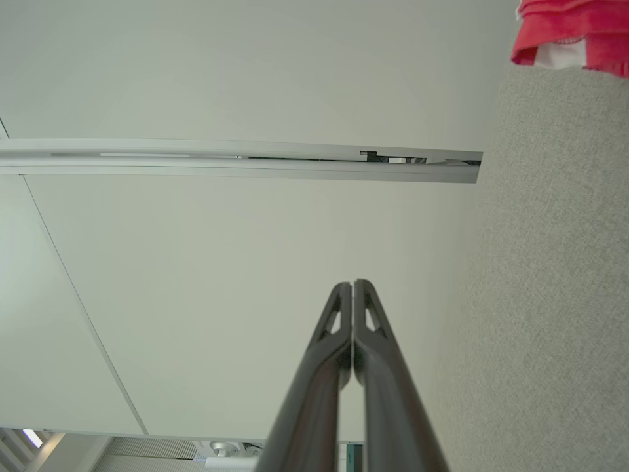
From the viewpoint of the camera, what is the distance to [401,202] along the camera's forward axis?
68.3 cm

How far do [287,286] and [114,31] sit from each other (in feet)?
1.869

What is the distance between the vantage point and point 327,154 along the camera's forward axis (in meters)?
0.651

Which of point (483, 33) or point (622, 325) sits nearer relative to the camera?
point (622, 325)

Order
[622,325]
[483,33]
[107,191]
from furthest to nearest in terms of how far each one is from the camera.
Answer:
[107,191]
[483,33]
[622,325]

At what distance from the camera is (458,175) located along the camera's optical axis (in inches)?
25.96

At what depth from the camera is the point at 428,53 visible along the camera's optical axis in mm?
581

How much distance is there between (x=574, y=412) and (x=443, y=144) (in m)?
0.562

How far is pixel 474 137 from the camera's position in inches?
24.60

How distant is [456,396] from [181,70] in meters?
0.687

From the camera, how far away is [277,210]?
71.5cm

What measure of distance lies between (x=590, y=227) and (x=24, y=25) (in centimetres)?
85.6

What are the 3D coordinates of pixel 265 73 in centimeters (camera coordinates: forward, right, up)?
(60.0, -8.4, 28.4)

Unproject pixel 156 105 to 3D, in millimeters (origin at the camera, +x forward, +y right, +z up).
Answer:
(640, -286, 237)

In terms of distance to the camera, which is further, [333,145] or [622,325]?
[333,145]

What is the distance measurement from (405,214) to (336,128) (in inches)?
9.06

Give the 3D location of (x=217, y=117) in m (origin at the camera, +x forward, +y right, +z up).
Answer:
(0.639, -0.178, 0.218)

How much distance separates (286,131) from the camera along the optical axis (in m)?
0.635

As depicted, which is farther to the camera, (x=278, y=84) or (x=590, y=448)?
(x=278, y=84)

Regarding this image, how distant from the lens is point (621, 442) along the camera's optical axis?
13.4cm

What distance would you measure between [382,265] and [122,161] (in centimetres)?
57.4

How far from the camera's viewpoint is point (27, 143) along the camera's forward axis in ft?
2.222

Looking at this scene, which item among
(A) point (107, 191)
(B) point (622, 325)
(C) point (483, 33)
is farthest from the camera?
(A) point (107, 191)
